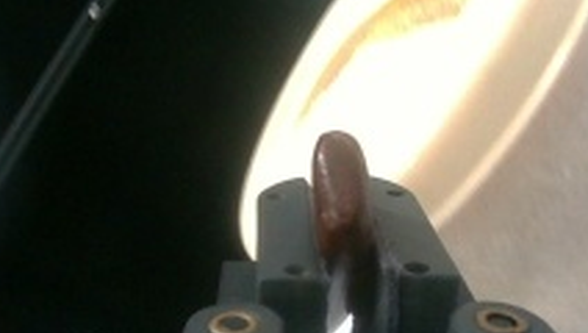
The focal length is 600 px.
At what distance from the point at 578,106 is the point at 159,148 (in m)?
1.207

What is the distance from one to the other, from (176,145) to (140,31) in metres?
0.264

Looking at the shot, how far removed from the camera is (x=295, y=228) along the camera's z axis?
93 millimetres

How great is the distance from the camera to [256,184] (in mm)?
298

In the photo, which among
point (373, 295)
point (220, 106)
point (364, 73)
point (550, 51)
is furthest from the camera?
point (220, 106)

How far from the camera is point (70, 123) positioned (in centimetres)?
123.5

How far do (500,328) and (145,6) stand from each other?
1.384 meters

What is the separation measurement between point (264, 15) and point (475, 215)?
1380mm

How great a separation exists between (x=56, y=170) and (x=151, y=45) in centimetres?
35.1

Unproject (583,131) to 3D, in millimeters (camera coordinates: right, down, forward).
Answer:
(86, -10, 181)

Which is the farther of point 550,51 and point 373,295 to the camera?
point 550,51

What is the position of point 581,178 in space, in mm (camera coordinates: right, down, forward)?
(87, 4, 186)

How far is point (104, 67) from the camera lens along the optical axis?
1.287m

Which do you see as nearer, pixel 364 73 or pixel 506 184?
pixel 506 184

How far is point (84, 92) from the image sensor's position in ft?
4.130

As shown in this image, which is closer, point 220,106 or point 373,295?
point 373,295

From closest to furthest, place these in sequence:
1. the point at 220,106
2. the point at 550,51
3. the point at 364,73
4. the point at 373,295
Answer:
the point at 373,295 < the point at 550,51 < the point at 364,73 < the point at 220,106

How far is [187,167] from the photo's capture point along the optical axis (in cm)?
134.9

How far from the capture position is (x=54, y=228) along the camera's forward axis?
1.190 metres

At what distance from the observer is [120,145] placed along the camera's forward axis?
1.282 m

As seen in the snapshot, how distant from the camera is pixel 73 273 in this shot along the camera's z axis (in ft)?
3.930

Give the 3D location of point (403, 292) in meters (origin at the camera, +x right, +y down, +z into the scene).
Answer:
(0.014, 0.016, 0.078)

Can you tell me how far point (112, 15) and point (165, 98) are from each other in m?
0.210
